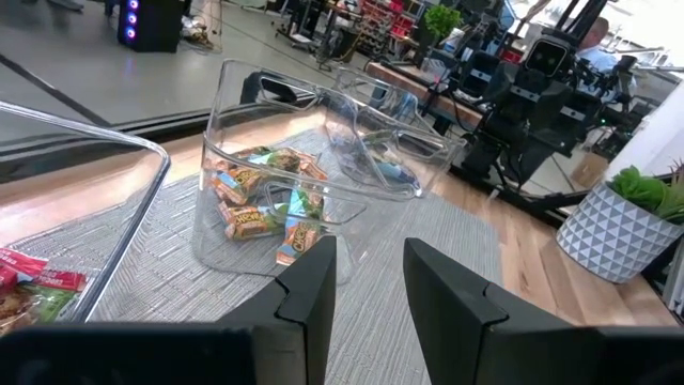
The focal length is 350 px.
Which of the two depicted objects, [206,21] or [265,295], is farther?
[206,21]

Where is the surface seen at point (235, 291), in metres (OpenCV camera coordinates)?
(-0.082, 0.072, 0.260)

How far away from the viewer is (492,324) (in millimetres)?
59

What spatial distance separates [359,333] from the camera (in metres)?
0.269

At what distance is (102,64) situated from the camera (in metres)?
2.739

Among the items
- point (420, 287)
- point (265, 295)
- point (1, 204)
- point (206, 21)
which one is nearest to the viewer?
point (265, 295)

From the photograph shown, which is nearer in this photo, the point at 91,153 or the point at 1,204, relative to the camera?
the point at 1,204

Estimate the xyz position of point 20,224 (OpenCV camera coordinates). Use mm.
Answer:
(-228, 20, 241)

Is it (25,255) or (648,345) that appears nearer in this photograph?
(648,345)

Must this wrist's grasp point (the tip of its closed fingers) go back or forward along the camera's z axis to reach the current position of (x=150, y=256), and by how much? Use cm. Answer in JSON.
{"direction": "forward", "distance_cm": 14.8}

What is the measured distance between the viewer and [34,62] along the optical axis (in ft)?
7.745

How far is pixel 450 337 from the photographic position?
7.4 centimetres

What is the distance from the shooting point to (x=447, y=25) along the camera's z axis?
2498 mm

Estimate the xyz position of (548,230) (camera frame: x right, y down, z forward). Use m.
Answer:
(0.409, 0.070, 0.689)

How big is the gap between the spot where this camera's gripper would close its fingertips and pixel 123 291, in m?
0.201

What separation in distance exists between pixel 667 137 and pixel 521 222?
537.8 cm

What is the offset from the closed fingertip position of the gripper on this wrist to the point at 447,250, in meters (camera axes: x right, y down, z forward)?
(0.122, 0.052, 0.337)

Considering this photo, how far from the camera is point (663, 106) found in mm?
4515

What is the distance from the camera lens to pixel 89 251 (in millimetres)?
242

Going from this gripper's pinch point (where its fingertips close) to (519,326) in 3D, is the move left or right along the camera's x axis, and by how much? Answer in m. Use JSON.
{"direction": "right", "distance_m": 0.019}

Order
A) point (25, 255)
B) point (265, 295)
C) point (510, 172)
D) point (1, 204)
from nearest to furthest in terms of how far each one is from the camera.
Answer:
point (265, 295), point (25, 255), point (1, 204), point (510, 172)

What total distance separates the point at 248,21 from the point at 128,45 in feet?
8.104

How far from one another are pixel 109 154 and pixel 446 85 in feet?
6.157

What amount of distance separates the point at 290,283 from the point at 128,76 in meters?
3.320

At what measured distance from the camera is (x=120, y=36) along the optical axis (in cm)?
323.2

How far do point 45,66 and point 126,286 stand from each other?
3.029 metres

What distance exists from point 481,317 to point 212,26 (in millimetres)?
5146
